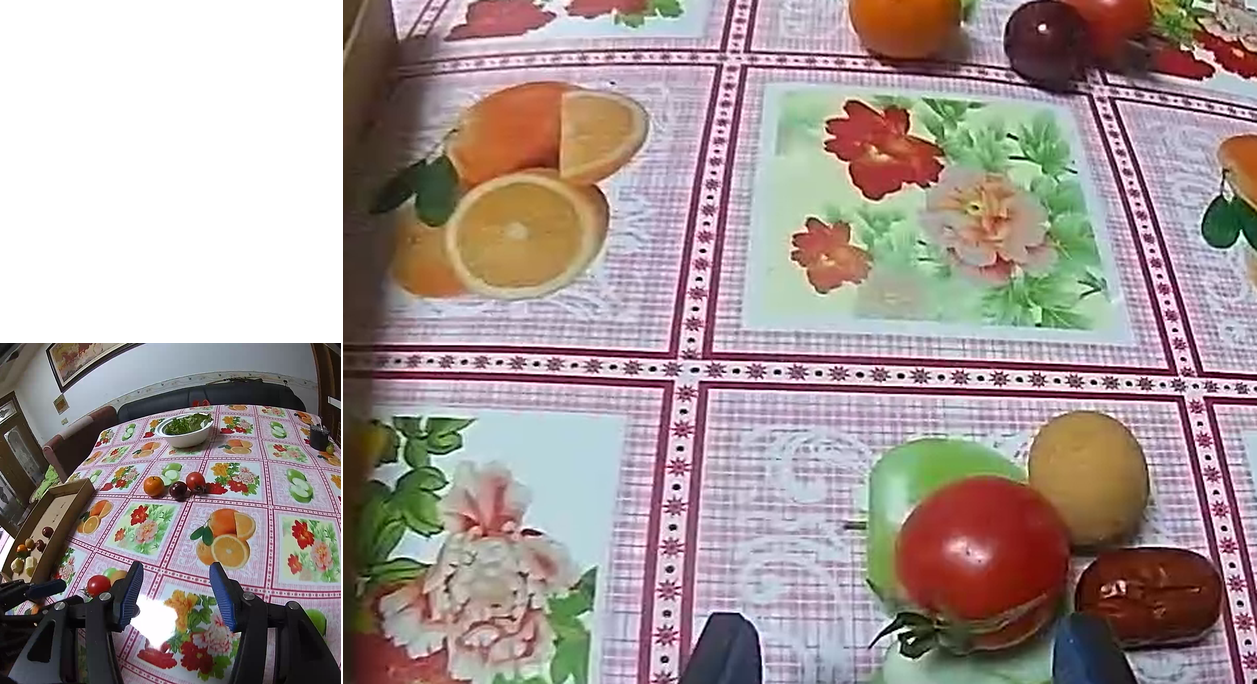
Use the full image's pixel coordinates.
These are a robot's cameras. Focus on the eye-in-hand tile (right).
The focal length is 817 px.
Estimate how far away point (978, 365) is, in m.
0.193
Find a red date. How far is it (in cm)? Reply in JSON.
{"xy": [1151, 597], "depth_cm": 15.2}
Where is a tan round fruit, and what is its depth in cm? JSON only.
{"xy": [1088, 478], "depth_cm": 15.8}
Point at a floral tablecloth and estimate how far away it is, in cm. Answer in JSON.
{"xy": [946, 219], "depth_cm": 21.6}
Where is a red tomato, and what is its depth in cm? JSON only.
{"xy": [982, 562], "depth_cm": 14.0}
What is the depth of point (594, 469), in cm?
16.5
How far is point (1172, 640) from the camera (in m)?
0.157
